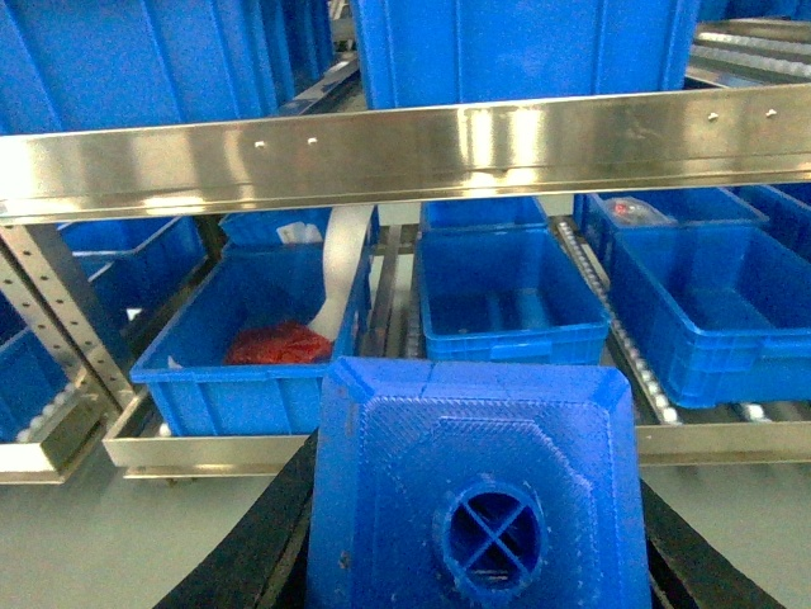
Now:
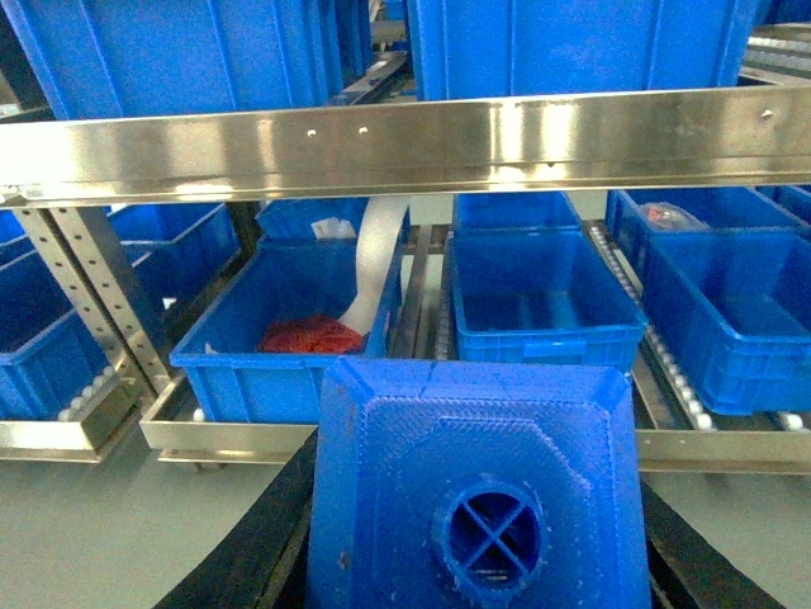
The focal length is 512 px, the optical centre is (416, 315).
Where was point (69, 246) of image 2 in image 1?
[18, 263]
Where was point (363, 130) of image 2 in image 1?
[312, 140]
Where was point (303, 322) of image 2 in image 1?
[271, 330]
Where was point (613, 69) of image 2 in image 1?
[561, 75]
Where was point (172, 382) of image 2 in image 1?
[137, 397]
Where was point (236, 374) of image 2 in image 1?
[200, 389]
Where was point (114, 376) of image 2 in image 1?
[75, 393]
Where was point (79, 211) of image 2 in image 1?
[27, 227]
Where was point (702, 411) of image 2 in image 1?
[668, 405]
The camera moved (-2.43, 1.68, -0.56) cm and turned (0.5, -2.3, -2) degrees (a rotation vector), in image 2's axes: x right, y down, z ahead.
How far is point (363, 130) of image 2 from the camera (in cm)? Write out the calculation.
Match in image 1: (312, 140)
Lens distortion: small
Corrected for the turn = (312, 140) rotated by (-0.5, 2.3, 2) degrees = (340, 143)
Disparity in x = 340 - 363 = -23 px
Pixels from centre = 340 - 416 = -76 px
Depth = (focal length × move right - pixels from centre × move ahead) / disparity = (512 × (-2.43) - (-76) × (-0.56)) / (-23) = (-1244.16 - 42.56) / (-23) = -1286.72 / (-23) = 55.9 cm
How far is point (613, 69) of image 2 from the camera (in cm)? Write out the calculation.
Match in image 1: (561, 75)
Lens distortion: small
Corrected for the turn = (561, 75) rotated by (-0.5, 2.3, 2) degrees = (591, 83)
Disparity in x = 591 - 613 = -22 px
Pixels from centre = 591 - 416 = 175 px
Depth = (focal length × move right - pixels from centre × move ahead) / disparity = (512 × (-2.43) - 175 × (-0.56)) / (-22) = (-1244.16 - (-98)) / (-22) = -1146.16 / (-22) = 52.1 cm
